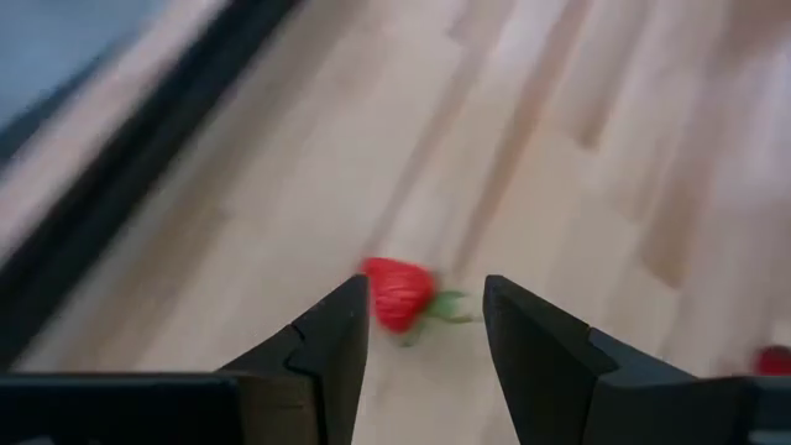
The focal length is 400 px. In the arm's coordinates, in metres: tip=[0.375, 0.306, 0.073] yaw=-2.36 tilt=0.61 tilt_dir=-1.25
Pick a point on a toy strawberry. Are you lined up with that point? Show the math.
Toy strawberry: pixel (398, 293)
Where the gripper would land if lowered vertically: (375, 299)
Gap right in the image: about 0.010 m
Gap up in the image: about 0.003 m
Image right, in the arm's axes = (cos(yaw), sin(yaw)) = (cos(-2.36), sin(-2.36)) = (-0.710, -0.704)
Image up, in the arm's axes = (-sin(yaw), cos(yaw)) = (0.704, -0.710)
Move = gap right * image right + gap up * image up = 0.010 * (-0.710, -0.704) + 0.003 * (0.704, -0.710) = (-0.005, -0.009) m
Target = tip + move = (0.375, 0.306) + (-0.005, -0.009) = (0.370, 0.297) m
Length of the move = sqrt((-0.005)^2 + (-0.009)^2) = 0.010 m
Lined up (within 0.02 m)? 0.010 < 0.02, so yes
